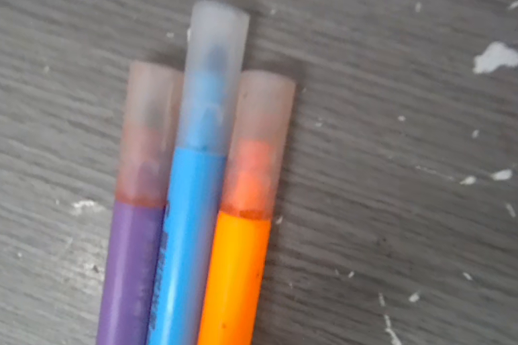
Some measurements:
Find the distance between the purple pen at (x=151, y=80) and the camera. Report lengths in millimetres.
about 118 mm
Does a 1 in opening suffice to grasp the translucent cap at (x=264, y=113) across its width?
yes
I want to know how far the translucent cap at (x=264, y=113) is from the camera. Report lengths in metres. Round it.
about 0.12 m
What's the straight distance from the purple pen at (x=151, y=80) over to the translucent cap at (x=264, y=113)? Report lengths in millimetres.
about 31 mm
